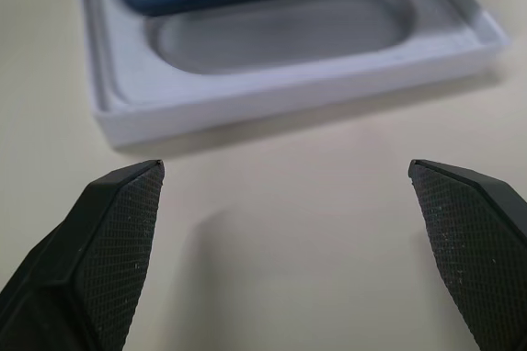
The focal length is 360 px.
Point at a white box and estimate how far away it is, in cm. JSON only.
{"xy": [175, 74], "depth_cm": 15.4}
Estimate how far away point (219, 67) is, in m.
0.159
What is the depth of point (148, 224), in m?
0.090
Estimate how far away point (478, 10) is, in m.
0.179
